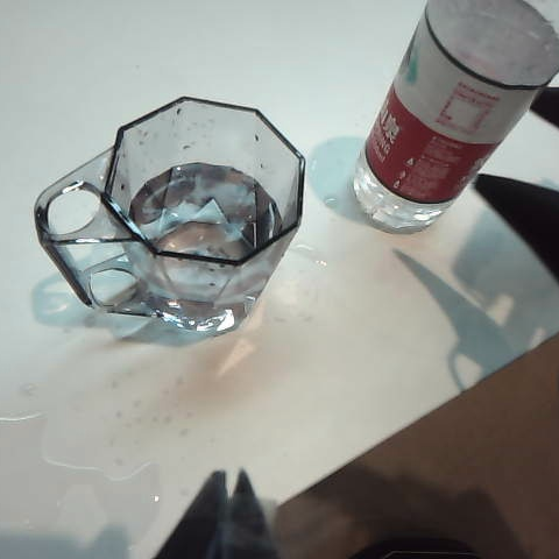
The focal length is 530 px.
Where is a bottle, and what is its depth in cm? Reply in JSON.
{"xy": [446, 117], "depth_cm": 24.6}
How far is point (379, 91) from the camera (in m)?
0.386
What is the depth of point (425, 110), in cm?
24.9
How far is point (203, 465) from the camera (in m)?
0.260
